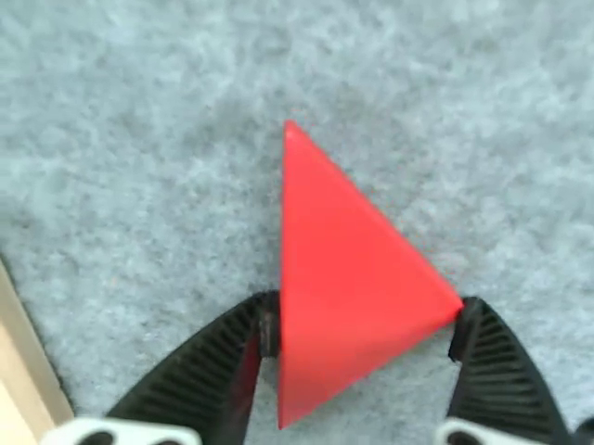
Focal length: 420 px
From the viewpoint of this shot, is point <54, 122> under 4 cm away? no
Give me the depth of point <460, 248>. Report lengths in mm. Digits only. 106
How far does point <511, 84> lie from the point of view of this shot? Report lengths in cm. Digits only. 8.4
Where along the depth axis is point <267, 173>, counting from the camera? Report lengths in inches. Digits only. 3.8
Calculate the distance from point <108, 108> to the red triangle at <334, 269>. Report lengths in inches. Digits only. 2.4
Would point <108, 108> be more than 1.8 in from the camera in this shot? yes
